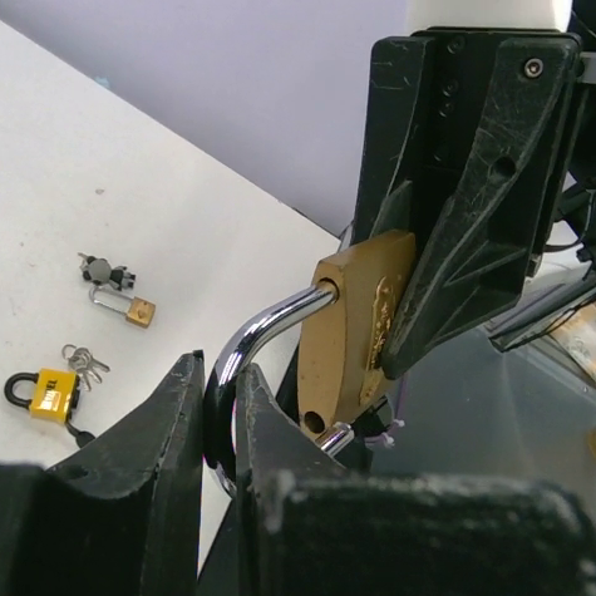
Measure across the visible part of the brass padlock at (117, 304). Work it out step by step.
Real span ~ 7.5 cm
Opposite edges: (89, 295), (153, 316)
Span in pixels = sqrt((153 - 89)**2 + (316 - 295)**2) = 67 px
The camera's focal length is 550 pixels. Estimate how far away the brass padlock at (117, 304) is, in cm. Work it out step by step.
Depth = focal length * real span / span in pixels = 550 * 7.5 / 67 = 61.6 cm
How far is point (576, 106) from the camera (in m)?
0.189
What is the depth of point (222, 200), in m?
0.774
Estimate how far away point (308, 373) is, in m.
0.180
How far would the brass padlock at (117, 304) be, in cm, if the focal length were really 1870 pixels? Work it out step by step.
Depth = focal length * real span / span in pixels = 1870 * 7.5 / 67 = 209.3 cm
